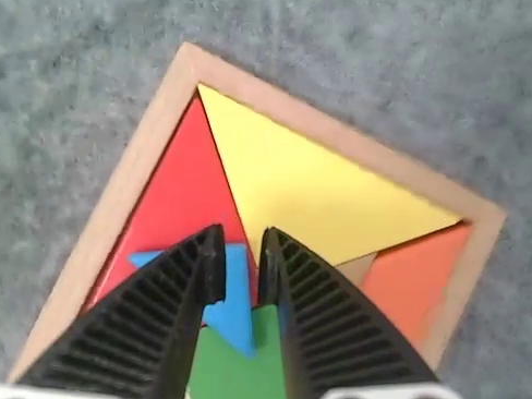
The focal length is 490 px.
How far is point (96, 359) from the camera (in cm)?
8.4
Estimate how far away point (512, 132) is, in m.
0.180
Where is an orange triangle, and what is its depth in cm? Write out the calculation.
Pixel: (404, 281)
Edges: (378, 255), (443, 287)
Apparent size = √((443 − 378)² + (287 − 255)²) = 72 px
Physical size ≈ 2.5 cm
Depth = focal length × physical size ÷ apparent size = 490 × 2.5 ÷ 72 = 17.0 cm
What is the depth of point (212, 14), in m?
0.171
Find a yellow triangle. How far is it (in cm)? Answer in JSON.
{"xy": [291, 185], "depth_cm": 16.2}
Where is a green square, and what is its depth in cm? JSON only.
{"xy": [236, 388], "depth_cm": 15.9}
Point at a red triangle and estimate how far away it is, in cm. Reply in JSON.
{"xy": [186, 196], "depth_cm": 15.8}
